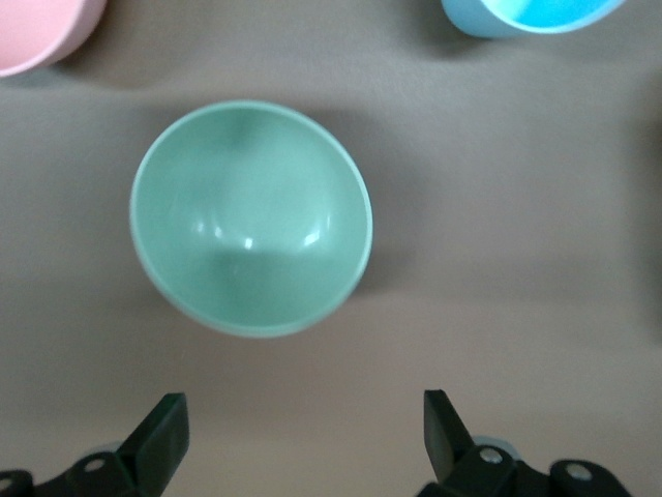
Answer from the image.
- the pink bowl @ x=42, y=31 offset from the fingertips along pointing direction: 3.6 in.
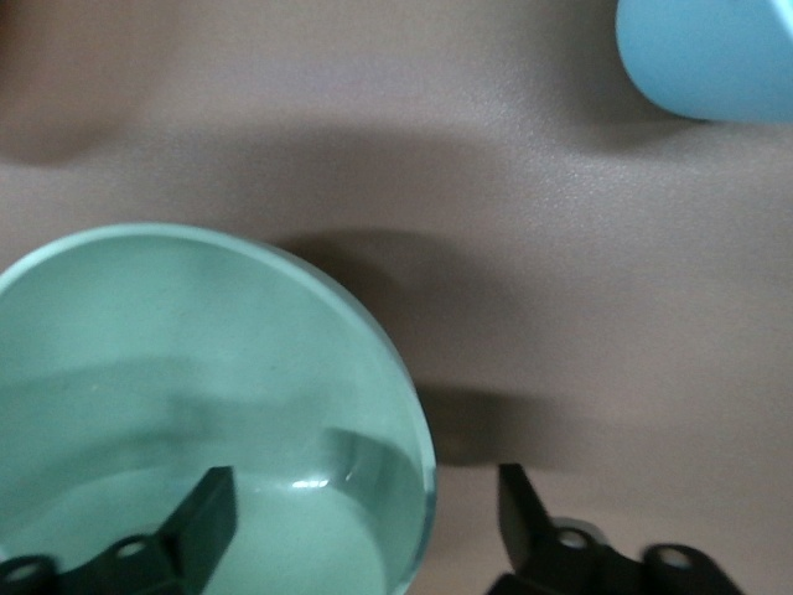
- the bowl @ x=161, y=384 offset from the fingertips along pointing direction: 0.6 in.
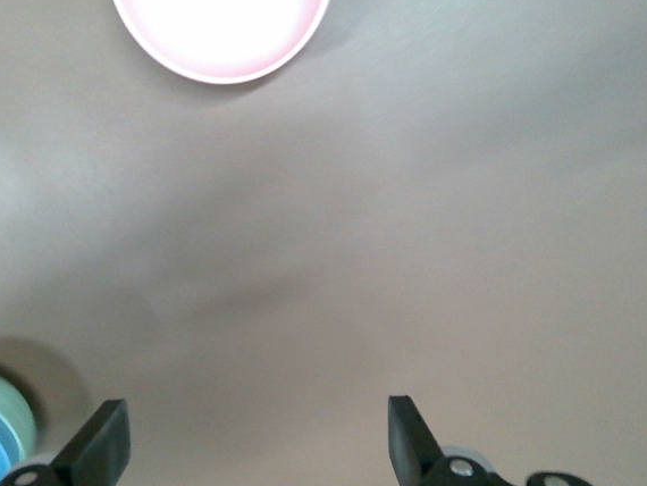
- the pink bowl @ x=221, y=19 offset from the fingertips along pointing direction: 6.6 in.
